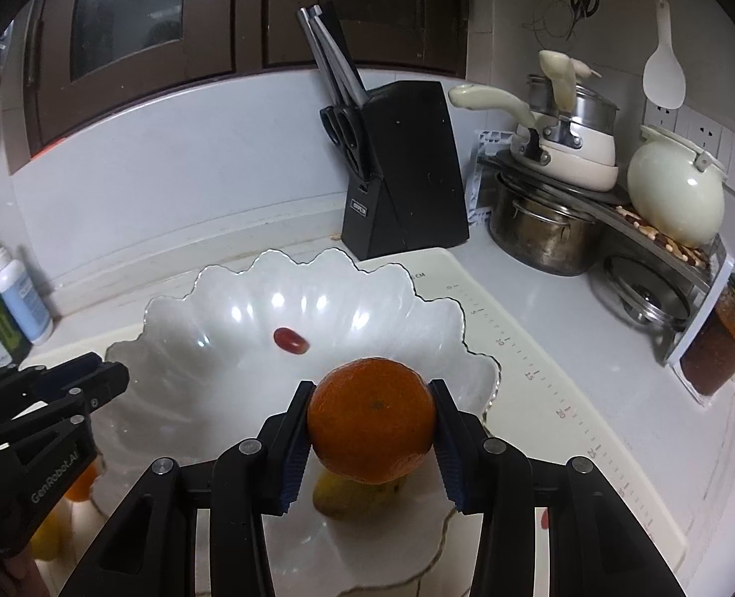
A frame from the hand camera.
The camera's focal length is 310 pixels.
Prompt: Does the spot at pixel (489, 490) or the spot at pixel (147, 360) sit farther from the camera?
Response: The farther one is the spot at pixel (147, 360).

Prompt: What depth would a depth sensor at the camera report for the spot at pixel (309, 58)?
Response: Its depth is about 34.6 centimetres.

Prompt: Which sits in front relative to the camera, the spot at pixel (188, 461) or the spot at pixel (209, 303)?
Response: That's the spot at pixel (188, 461).

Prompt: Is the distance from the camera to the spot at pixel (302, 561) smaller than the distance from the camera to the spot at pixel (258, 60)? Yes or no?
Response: Yes

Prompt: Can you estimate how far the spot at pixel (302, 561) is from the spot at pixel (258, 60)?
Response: Roughly 54.2 centimetres.

